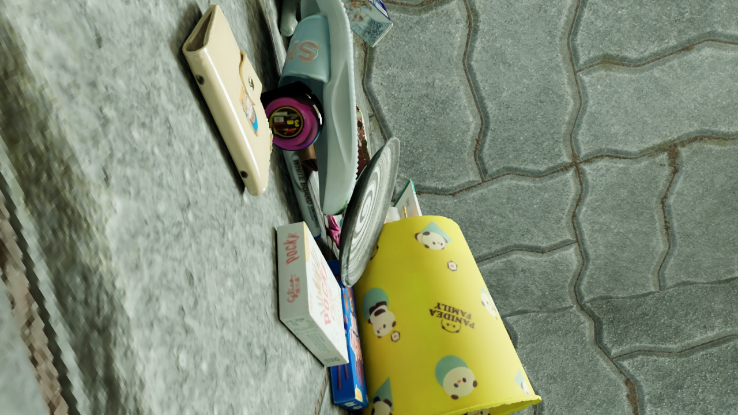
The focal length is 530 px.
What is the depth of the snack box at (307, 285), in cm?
49.5
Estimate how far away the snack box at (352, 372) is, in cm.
61.0
